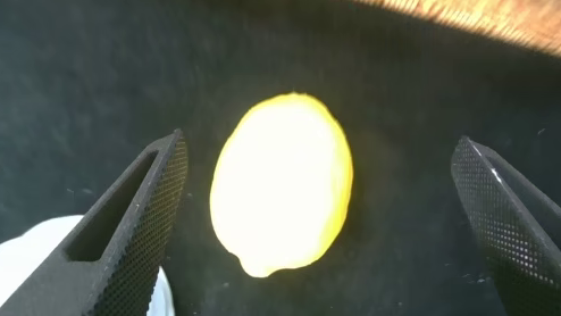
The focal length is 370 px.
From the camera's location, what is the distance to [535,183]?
0.20 m

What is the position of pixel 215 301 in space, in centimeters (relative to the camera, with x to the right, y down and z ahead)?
(-3.8, 8.3, 21.2)

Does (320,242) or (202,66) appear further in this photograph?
(202,66)

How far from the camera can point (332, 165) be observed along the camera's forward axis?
0.17 meters

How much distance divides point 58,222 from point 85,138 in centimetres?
5.2

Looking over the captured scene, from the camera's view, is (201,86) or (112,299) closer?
(112,299)

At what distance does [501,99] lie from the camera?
19.7 centimetres

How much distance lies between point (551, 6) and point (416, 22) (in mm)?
61

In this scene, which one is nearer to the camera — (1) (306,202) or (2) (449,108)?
(1) (306,202)

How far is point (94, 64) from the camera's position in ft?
0.68

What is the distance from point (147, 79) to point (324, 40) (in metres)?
0.10

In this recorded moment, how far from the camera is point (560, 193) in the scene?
19.8 centimetres

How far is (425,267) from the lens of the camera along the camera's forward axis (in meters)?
0.20

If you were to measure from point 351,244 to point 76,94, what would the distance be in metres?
0.17

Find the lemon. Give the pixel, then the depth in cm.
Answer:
(281, 184), 16.4 cm

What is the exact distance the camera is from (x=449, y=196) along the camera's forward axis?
201mm

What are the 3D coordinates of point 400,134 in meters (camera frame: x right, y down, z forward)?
(0.066, -0.013, 0.200)

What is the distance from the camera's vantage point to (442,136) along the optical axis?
20.0 centimetres
